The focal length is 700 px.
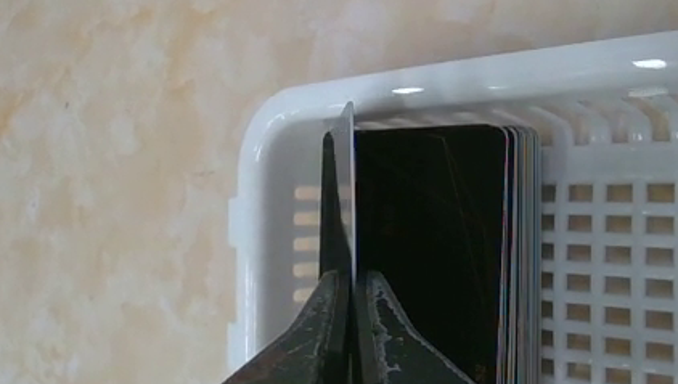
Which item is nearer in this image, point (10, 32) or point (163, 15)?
point (163, 15)

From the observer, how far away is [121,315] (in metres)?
0.300

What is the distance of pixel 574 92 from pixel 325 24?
0.359ft

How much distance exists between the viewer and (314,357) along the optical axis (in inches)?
3.80

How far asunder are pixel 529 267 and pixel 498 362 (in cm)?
2.6

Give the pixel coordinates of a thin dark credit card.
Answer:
(343, 171)

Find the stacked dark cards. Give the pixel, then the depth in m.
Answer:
(436,253), 0.164 m

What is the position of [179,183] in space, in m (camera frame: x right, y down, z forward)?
(-0.062, -0.003, 0.277)

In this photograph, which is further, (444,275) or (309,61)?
(309,61)

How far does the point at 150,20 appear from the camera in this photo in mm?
291

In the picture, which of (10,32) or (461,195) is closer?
(461,195)

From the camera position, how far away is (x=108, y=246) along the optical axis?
0.307 m

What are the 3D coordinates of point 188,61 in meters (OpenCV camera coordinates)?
(-0.058, -0.051, 0.274)

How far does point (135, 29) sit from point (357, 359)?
23.4cm

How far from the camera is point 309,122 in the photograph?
184 mm

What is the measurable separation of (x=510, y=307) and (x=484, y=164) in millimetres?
34

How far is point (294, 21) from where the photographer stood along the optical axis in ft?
0.783

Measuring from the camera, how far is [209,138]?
0.873 ft

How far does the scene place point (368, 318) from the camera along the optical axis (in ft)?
0.375
